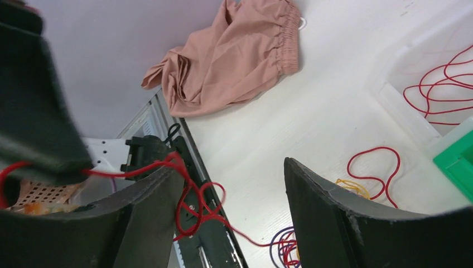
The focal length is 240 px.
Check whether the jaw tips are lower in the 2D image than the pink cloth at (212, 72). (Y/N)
Y

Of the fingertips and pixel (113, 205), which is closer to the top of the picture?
the fingertips

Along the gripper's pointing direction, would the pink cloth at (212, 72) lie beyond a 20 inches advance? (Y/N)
N

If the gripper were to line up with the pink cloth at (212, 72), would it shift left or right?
left

